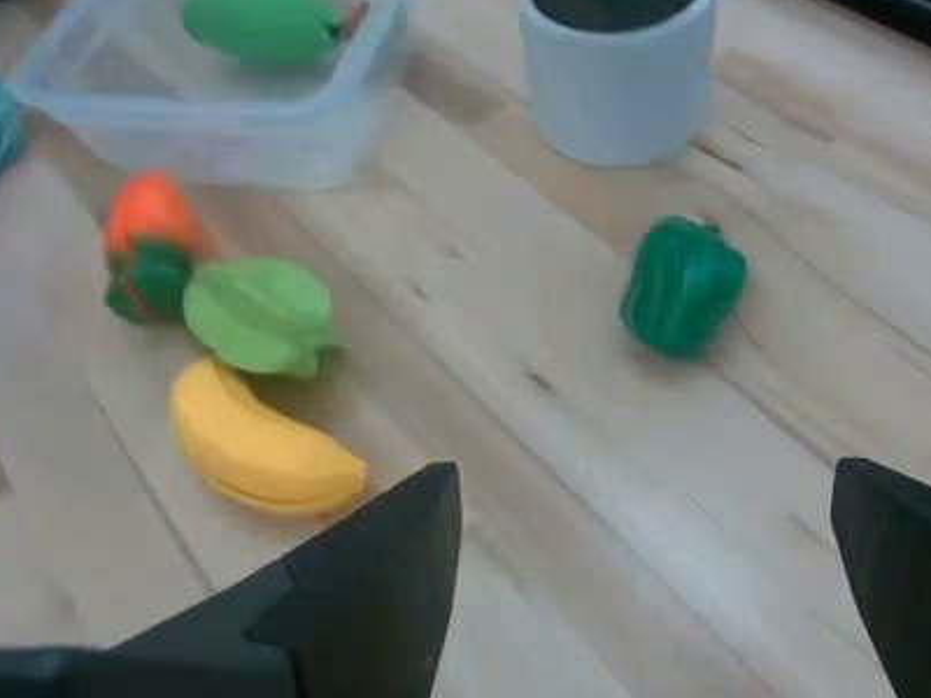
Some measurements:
the banana located at (273, 461) real width: 35 mm
depth to the green ribbed vegetable located at (685, 287): 296 mm
gripper opening for the green ribbed vegetable located at (685, 287): 43 mm
camera range to the green fruit located at (257, 15): 417 mm
